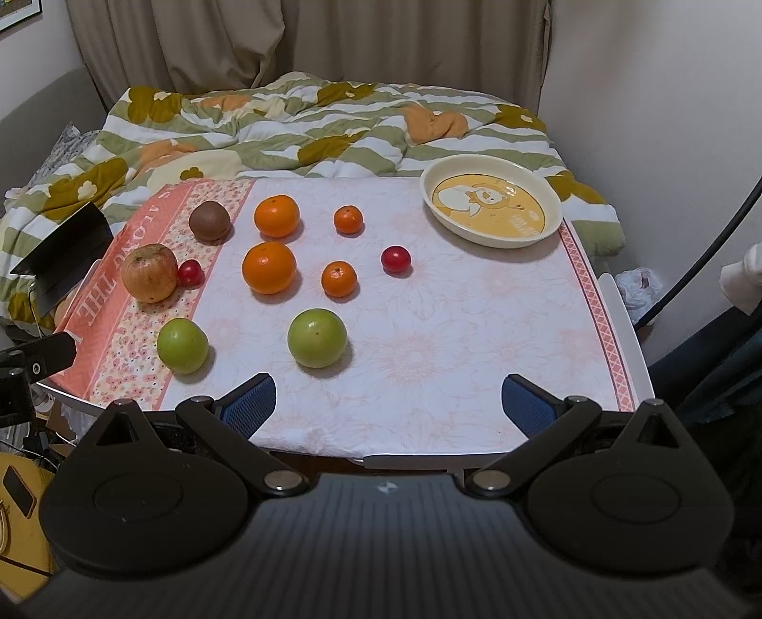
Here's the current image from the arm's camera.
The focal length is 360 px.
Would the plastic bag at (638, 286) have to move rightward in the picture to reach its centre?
No
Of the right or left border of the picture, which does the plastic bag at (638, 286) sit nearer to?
Right
